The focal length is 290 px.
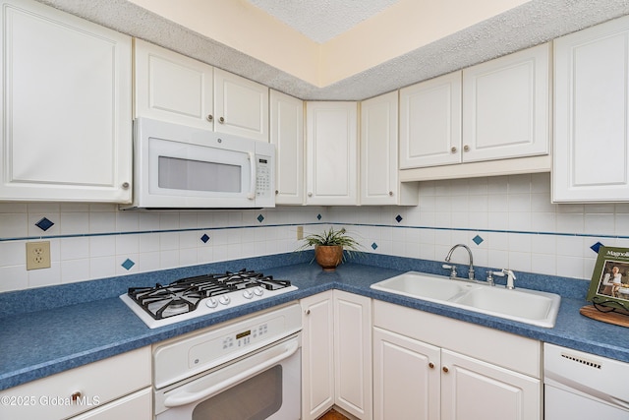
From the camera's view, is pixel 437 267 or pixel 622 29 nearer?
pixel 622 29

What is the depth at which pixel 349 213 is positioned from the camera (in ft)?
8.14

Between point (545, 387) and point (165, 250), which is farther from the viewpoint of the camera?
point (165, 250)

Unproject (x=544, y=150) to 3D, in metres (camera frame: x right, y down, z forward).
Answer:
(1.05, -0.27, 1.33)

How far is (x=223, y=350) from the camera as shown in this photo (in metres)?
1.25

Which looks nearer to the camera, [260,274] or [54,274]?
[54,274]

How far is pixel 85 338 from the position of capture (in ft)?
3.34

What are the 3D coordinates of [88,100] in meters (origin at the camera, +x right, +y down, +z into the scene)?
(-0.91, -0.44, 1.19)

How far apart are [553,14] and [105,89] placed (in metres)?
1.83

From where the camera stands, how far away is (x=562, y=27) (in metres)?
1.23

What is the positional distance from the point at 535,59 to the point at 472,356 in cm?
137

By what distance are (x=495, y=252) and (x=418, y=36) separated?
4.13 feet

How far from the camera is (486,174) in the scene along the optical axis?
1.51 meters

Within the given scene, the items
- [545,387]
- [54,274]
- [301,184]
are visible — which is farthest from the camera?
[301,184]

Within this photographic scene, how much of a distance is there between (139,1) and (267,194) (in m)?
1.02

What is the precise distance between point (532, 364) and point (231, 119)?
175 cm

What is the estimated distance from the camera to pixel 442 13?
1.33m

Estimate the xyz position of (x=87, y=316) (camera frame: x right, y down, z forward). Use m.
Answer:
(-0.95, 0.44, 1.23)

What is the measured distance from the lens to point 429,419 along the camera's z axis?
140 centimetres

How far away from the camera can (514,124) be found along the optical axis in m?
1.41

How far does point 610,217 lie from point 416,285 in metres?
1.02

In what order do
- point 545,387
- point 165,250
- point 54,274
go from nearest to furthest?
point 545,387 → point 54,274 → point 165,250

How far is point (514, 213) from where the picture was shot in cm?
166
